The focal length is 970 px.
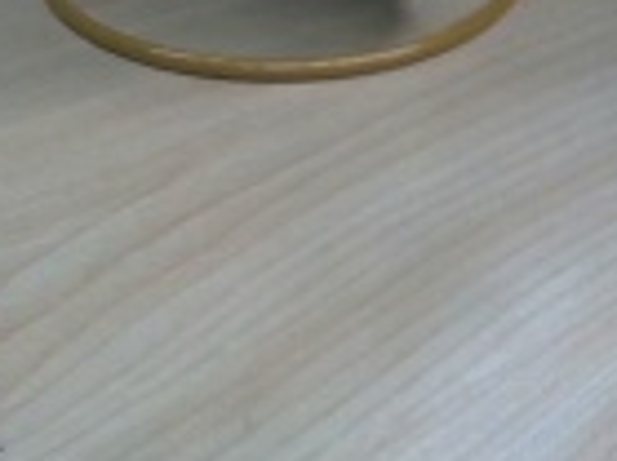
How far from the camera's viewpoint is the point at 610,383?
185 mm

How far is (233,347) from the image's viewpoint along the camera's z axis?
194mm

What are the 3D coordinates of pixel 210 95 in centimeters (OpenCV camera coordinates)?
(-2.6, -3.7, 26.0)

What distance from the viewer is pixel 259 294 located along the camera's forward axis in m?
0.205

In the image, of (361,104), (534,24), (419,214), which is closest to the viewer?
(419,214)

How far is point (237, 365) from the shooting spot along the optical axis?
0.625ft

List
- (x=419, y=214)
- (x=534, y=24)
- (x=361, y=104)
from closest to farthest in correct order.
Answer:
1. (x=419, y=214)
2. (x=361, y=104)
3. (x=534, y=24)

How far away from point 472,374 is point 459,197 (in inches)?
2.12

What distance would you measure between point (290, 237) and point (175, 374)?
0.045 metres

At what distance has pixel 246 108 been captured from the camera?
25.5 cm

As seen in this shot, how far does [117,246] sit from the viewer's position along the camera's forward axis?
21.6 centimetres

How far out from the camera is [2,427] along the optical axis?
0.181 meters

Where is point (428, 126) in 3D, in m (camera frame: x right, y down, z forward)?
(0.031, -0.027, 0.249)

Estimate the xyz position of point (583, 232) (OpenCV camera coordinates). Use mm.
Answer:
(63, 0, 217)

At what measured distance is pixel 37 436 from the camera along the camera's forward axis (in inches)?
7.03

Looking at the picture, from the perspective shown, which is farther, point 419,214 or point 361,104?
point 361,104

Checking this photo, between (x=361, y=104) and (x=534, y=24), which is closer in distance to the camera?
(x=361, y=104)

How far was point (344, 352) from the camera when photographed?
0.193m

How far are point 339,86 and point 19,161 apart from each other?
86mm

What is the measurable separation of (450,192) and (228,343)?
2.67 inches

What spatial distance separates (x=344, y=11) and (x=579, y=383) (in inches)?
5.93

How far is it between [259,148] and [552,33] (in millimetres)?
101
